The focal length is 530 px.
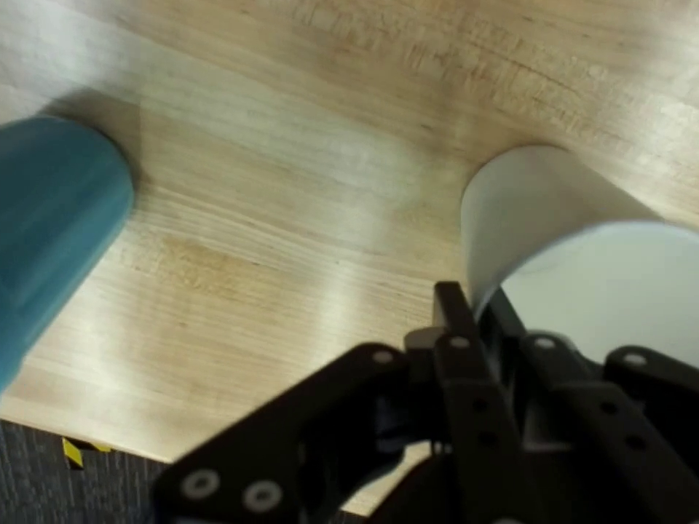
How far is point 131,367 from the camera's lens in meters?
0.284

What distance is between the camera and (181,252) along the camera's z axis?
247 millimetres

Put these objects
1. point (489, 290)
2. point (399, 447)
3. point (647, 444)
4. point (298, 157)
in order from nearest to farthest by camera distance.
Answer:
point (647, 444)
point (399, 447)
point (489, 290)
point (298, 157)

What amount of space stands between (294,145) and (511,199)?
0.308ft

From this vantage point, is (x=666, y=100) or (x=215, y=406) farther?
(x=215, y=406)

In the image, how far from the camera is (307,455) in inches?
3.69

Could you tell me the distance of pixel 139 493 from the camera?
5.991ft

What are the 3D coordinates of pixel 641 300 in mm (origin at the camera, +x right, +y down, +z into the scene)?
(99, 13, 176)

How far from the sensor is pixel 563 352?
0.122m

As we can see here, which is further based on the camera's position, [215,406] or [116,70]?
[215,406]

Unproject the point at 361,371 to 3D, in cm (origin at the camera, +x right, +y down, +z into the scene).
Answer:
(0.3, 2.3, 11.2)

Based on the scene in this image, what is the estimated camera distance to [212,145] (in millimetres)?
221

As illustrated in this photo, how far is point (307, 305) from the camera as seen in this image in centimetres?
25.8

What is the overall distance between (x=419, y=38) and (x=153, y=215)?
13.4cm

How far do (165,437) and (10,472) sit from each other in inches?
74.88

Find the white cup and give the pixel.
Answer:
[606, 283]

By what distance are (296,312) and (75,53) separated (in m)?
0.140

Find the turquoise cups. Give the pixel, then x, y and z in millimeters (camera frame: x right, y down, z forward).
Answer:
(16, 217), at (-91, -12, 151)

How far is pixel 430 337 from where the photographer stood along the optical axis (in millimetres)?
138
